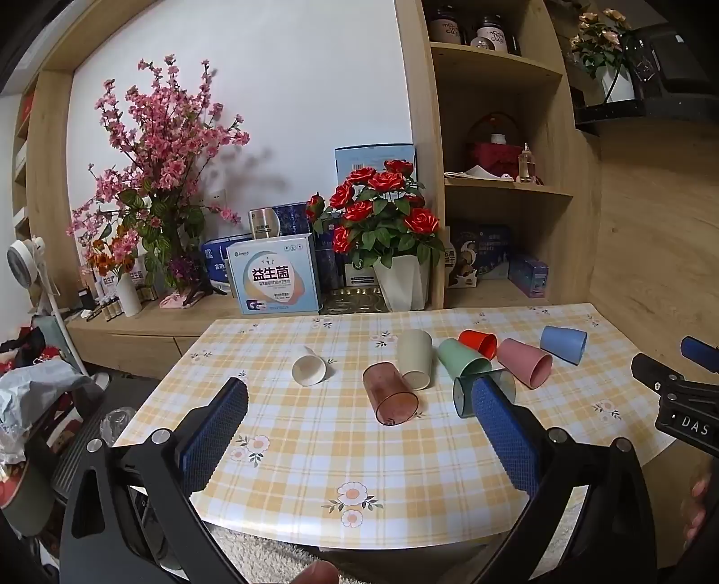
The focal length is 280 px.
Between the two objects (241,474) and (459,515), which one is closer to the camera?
(459,515)

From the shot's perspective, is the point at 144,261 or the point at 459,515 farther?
the point at 144,261

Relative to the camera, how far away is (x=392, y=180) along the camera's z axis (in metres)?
0.555

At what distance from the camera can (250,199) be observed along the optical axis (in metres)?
1.014

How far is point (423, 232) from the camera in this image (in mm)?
595

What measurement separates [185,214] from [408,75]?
99.3cm

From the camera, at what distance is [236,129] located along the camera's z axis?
782 millimetres

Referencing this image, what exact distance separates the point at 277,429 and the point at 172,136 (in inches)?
42.98

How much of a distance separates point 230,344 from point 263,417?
0.294 meters

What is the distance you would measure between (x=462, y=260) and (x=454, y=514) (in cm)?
78.9

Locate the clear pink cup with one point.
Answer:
[390,394]

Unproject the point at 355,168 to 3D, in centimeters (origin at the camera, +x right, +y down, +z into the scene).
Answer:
(-0.8, -43.9, 86.4)

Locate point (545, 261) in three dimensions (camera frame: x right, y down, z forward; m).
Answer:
(0.638, -0.127, 0.779)

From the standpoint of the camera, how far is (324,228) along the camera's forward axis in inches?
27.59

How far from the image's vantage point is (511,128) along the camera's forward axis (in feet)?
2.439

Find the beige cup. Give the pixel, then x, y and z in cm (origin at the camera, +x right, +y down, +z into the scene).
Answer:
(416,357), at (10.4, 10.5, 47.7)

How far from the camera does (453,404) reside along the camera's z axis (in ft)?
1.407

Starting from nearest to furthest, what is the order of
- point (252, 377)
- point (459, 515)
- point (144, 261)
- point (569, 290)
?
point (459, 515), point (252, 377), point (569, 290), point (144, 261)

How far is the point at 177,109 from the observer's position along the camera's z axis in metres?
0.758
